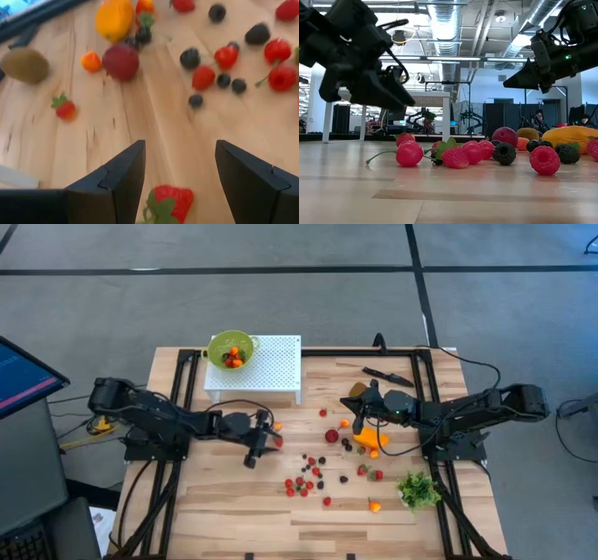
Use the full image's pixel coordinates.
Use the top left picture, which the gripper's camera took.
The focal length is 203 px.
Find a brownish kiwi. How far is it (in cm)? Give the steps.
Position in the image: (24, 65)
Edge pixels: (19, 81), (32, 49)
Span in the image = sqrt((32 - 19)^2 + (81 - 49)^2) = 35 px
Actual span: about 5.5 cm
Depth = focal length * actual span / span in the image = 203 * 5.5 / 35 = 31.9 cm
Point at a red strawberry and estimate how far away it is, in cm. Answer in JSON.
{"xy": [171, 202], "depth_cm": 14.2}
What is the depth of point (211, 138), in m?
0.187
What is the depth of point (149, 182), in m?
0.182
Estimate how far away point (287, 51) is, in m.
0.198
